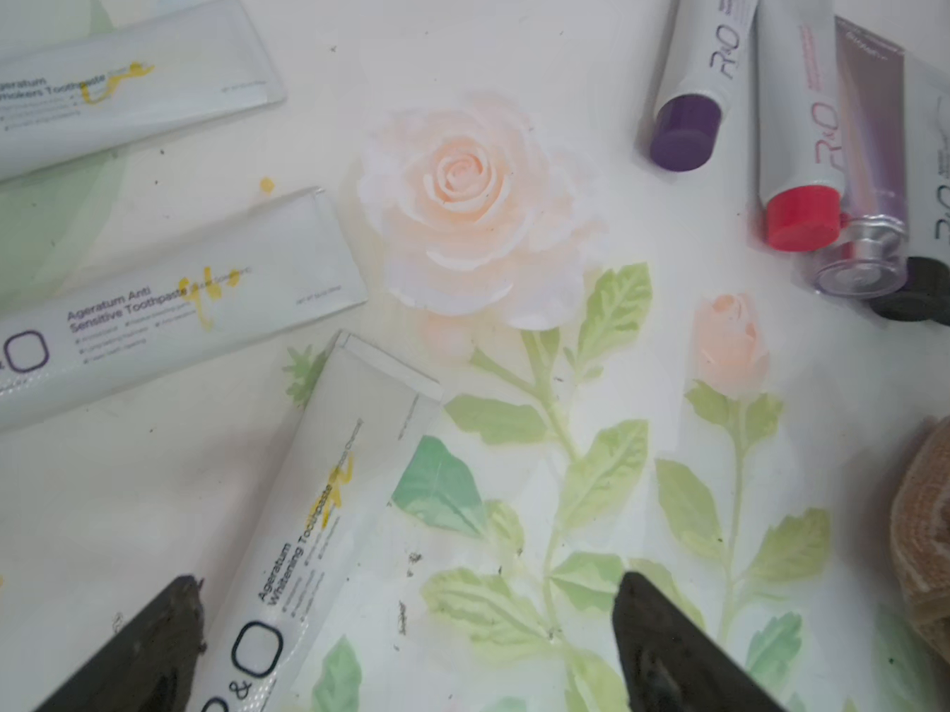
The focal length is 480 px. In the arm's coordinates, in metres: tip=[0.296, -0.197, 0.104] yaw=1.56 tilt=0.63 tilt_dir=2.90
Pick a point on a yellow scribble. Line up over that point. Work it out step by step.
Yellow scribble: at (340, 480)
Going straight down, the gripper lands at: (383, 519)
Gap right in the image ≈ -0.015 m
Gap up in the image ≈ 0.015 m
Image right, in the arm's axes = (cos(yaw), sin(yaw)) = (cos(1.56), sin(1.56)) = (0.011, 1.000)
Image up, in the arm's axes = (-sin(yaw), cos(yaw)) = (-1.000, 0.011)
Move = gap right × image right + gap up × image up = -0.015 × (0.011, 1.000) + 0.015 × (-1.000, 0.011) = (-0.015, -0.015) m
Target = tip + move = (0.296, -0.197) + (-0.015, -0.015) = (0.281, -0.212) m
Distance to move = √((-0.015)² + (-0.015)²) = 0.021 m
Already lined up (within 0.02 m)? 0.021 ≥ 0.02, so no
